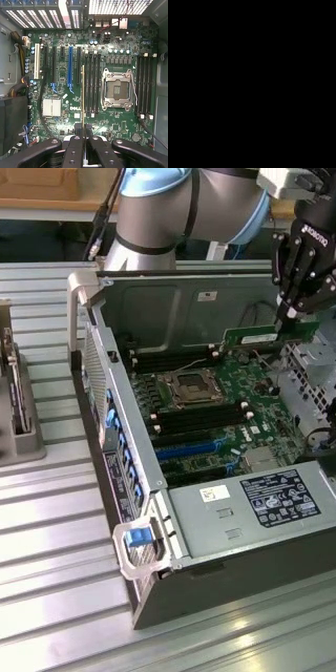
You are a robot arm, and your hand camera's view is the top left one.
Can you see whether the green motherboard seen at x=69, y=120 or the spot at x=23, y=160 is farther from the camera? green motherboard seen at x=69, y=120
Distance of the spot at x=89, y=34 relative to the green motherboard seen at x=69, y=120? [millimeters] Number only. 219
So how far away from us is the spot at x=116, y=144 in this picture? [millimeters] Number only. 99
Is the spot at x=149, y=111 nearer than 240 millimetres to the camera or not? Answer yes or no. No.
